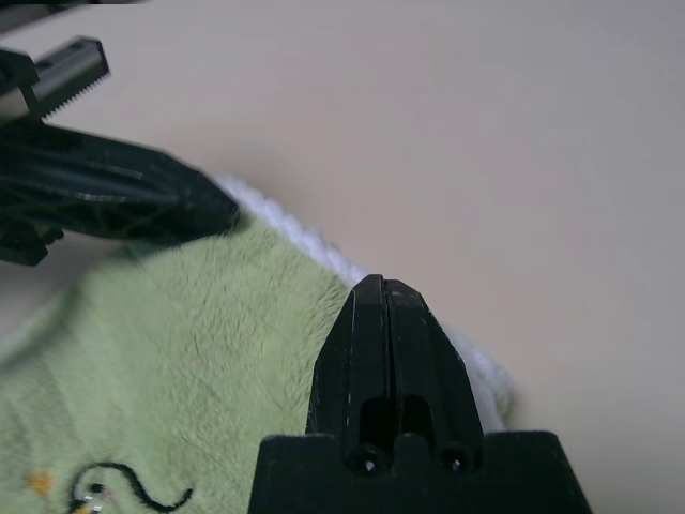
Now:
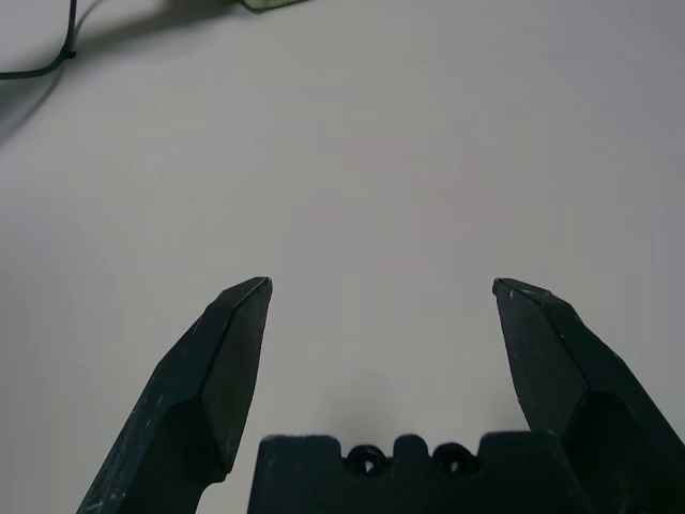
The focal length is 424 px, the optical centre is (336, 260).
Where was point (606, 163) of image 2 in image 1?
[603, 224]
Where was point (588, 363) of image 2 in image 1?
on the gripper
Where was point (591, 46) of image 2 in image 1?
[501, 65]
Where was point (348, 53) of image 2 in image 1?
[200, 164]
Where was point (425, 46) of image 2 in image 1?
[301, 124]
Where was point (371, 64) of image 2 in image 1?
[235, 172]
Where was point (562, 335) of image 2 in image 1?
on the gripper
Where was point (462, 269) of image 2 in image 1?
out of view
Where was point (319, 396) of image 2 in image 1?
out of view
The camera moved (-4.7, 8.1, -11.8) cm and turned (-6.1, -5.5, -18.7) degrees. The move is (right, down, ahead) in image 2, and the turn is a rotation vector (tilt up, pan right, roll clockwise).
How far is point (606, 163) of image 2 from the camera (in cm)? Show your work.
Match in image 1: (603, 224)
Lens distortion: small
Without the rotation = (603, 224) rotated by (6.1, 5.5, 18.7) degrees = (669, 276)
Disparity in y = 276 − 163 = 113 px
Pixels from centre = 276 − 260 = 16 px
Depth = (focal length × move down − pixels from centre × move ahead) ÷ disparity = (424 × 8.1 − 16 × (-11.8)) ÷ 113 = (3434.4 − (-188.8)) ÷ 113 = 3623.2 ÷ 113 = 32.1 cm
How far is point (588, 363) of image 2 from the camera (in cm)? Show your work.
Match in image 1: it moves with the camera, so can't triangulate
Estimated depth ≈ 8.0 cm
